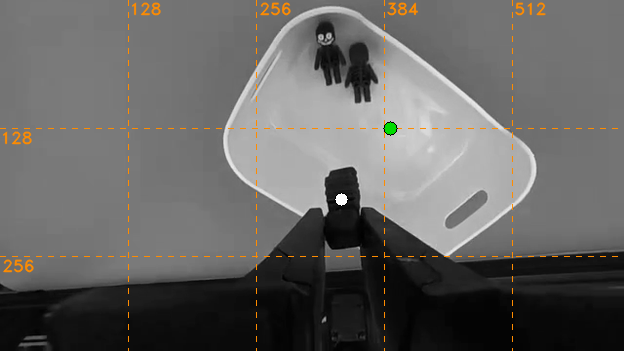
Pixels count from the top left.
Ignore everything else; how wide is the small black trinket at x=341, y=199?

1.1 centimeters.

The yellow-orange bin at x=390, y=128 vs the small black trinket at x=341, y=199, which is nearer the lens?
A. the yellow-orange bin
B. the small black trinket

B. the small black trinket

